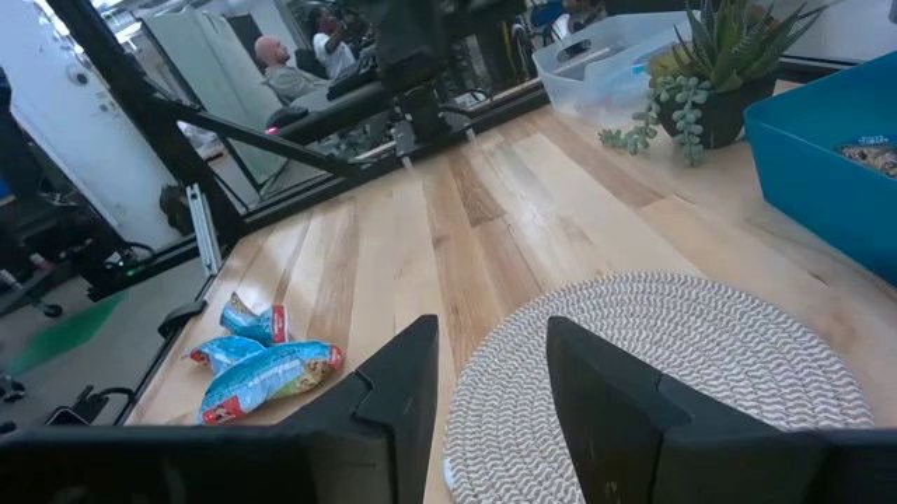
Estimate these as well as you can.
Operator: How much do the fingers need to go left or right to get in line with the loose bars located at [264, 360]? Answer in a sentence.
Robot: The side-to-side move that centers the gripper on the loose bars located at [264, 360] is 0.155 m to the left.
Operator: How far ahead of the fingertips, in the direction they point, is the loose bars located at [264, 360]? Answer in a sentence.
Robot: Measured along the approach axis, the fingertips are short of the loose bars located at [264, 360] by 0.202 m.
